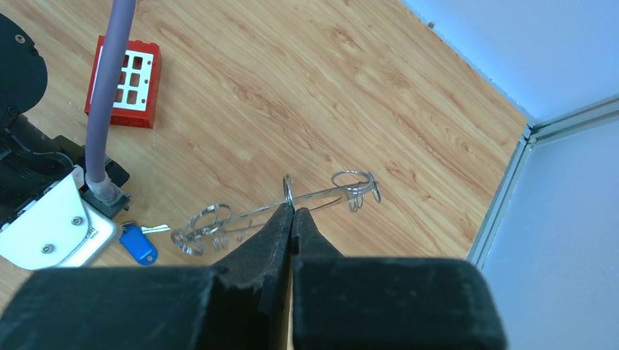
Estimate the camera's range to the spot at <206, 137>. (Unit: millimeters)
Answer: 398
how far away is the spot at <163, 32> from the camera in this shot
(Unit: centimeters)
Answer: 41.2
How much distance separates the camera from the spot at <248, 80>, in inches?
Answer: 17.1
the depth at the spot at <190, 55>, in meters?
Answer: 0.416
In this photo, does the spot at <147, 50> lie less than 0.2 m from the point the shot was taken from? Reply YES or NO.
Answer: NO
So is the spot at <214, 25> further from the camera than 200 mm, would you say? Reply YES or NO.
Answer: YES
